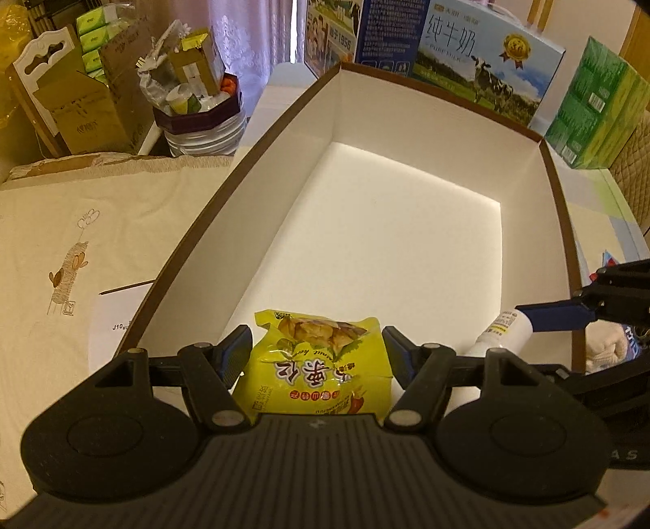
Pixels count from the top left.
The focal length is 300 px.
Which of these is closer to the viewer: the big white box at column 406, row 228 or the spot at column 195, row 254?
=> spot at column 195, row 254
Point to a yellow snack packet.
=> column 321, row 362
At which pixel can you see the cream cloth, and how far away, in mm?
=> column 81, row 244, 592 millimeters
